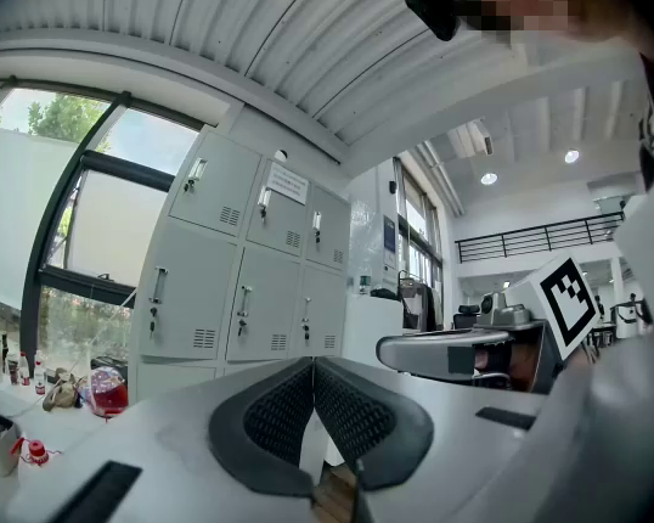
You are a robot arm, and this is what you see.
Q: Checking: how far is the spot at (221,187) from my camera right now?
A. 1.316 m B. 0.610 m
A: B
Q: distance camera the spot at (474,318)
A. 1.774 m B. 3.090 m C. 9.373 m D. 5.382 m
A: B
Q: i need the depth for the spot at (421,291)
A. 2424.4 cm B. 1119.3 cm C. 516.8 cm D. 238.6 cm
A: D
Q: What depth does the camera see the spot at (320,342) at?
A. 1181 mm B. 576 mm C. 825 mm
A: C
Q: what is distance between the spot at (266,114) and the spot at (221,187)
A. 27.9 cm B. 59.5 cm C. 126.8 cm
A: C
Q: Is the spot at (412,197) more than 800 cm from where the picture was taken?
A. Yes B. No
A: B
